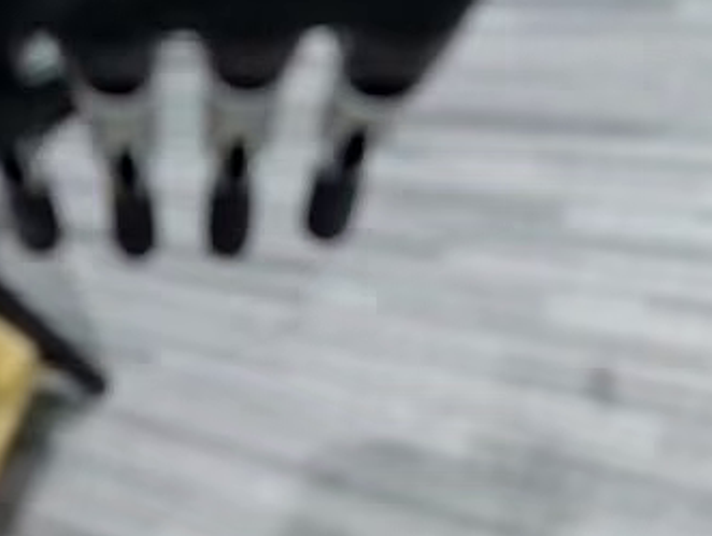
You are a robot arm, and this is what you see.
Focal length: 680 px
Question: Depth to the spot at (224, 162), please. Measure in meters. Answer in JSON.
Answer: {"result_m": 0.16}

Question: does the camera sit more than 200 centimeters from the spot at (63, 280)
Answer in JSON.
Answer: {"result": false}

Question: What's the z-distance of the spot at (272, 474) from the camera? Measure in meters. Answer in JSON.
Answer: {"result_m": 0.61}

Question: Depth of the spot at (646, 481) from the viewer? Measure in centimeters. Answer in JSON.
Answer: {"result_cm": 58}

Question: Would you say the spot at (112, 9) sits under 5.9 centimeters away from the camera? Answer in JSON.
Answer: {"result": false}

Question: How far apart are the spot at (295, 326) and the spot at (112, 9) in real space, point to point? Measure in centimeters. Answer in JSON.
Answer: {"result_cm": 60}

